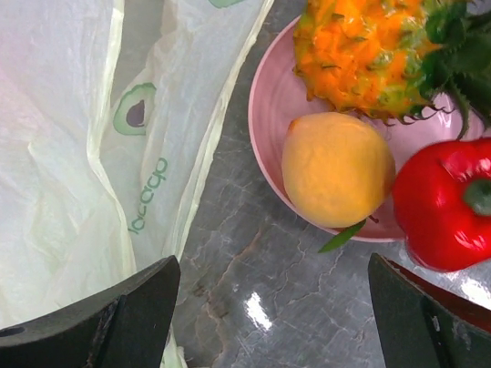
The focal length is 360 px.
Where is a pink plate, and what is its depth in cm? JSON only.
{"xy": [278, 100], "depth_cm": 30.0}
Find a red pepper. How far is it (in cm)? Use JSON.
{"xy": [468, 205], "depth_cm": 18.0}
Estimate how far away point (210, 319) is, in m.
0.293
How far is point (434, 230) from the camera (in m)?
0.183
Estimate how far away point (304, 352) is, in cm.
28.9
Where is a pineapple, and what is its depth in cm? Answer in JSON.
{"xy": [377, 58], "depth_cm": 21.1}
